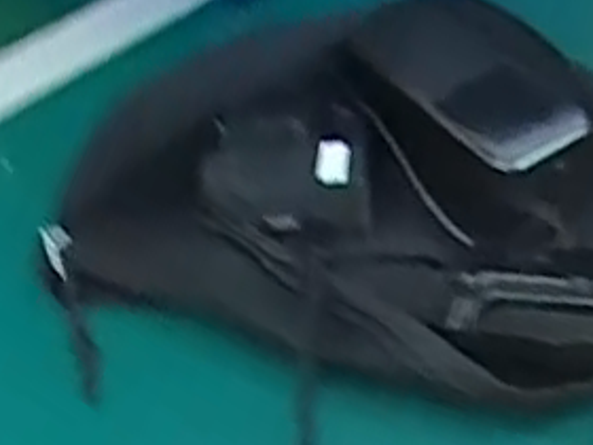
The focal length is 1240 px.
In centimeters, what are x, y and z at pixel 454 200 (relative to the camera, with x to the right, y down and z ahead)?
(6.9, -1.0, 54.1)

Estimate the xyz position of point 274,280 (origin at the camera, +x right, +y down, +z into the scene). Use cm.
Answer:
(-0.9, 2.5, 52.4)

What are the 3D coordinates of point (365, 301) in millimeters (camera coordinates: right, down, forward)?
(28, 33, 505)

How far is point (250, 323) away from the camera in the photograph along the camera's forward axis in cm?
51.6

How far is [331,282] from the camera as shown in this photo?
20.35 inches

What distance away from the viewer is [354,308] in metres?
0.50

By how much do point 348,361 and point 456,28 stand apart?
168 mm

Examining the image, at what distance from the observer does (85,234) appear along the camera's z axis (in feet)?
1.79

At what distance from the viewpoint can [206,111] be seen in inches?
21.77

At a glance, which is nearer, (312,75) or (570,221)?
(570,221)

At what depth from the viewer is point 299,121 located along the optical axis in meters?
0.56

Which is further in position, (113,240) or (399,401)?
(113,240)

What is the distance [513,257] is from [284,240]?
0.329 ft

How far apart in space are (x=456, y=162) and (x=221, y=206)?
104mm

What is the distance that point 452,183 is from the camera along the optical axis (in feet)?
1.77

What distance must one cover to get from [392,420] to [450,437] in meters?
0.02

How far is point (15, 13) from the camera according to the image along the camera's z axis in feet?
3.82

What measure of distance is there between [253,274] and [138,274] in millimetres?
50

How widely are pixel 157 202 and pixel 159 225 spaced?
11 millimetres

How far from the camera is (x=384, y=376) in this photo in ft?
1.61

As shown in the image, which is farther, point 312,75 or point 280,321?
point 312,75
